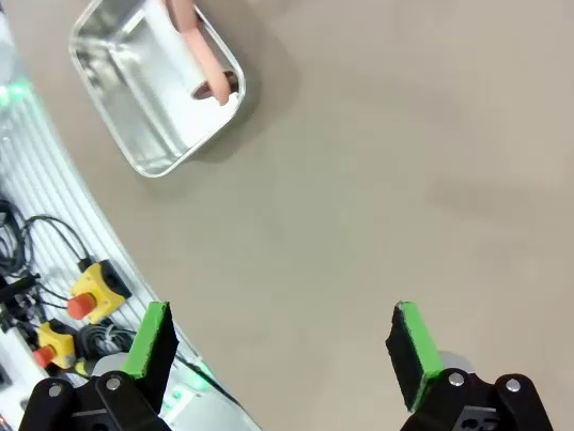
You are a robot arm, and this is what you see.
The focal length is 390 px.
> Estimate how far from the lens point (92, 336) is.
26 in or so.
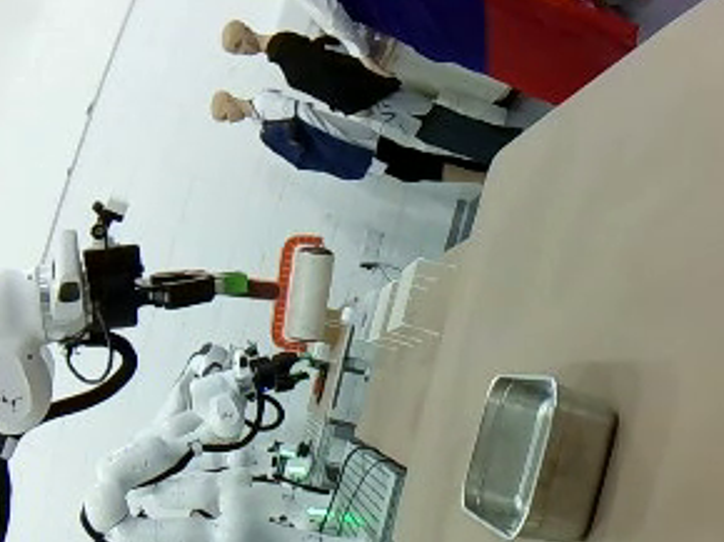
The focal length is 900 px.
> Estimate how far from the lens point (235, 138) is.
183 in or so.
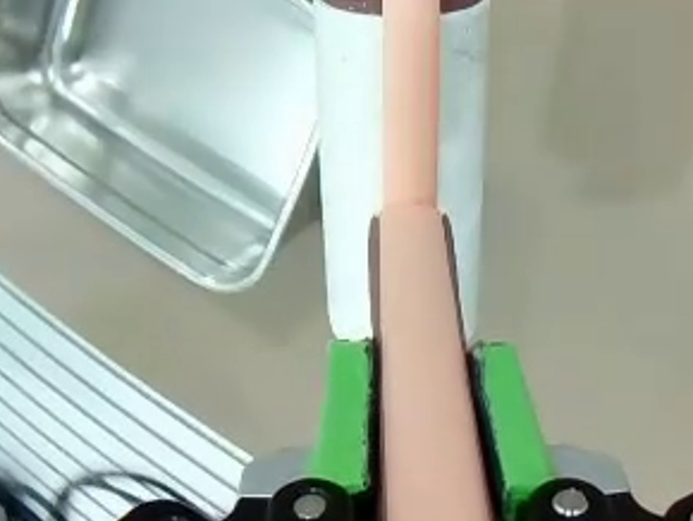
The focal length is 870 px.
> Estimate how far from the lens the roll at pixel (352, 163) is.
8 in or so.
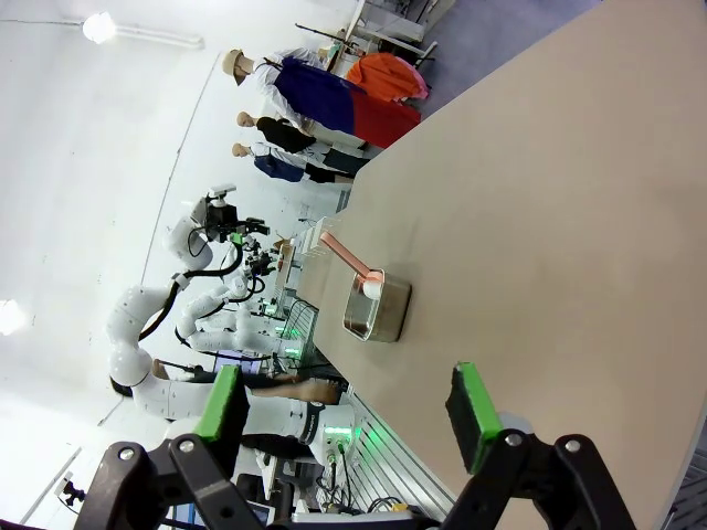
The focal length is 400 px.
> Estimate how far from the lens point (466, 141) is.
24 in or so.
